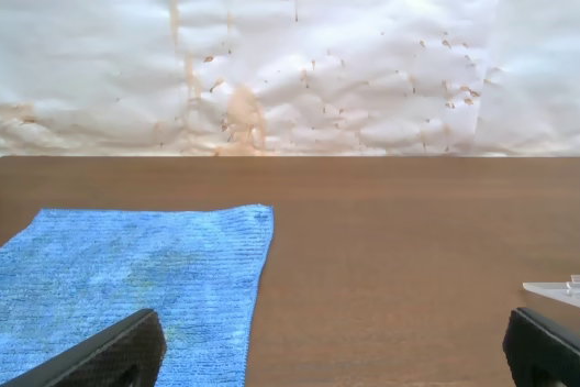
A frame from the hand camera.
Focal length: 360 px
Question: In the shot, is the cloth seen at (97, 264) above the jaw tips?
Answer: yes

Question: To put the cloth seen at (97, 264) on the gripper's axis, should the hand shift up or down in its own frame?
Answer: down

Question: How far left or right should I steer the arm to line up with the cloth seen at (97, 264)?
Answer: 0.251 metres to the left

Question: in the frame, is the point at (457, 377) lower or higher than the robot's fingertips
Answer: lower

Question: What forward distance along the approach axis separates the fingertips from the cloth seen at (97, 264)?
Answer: 0.212 metres

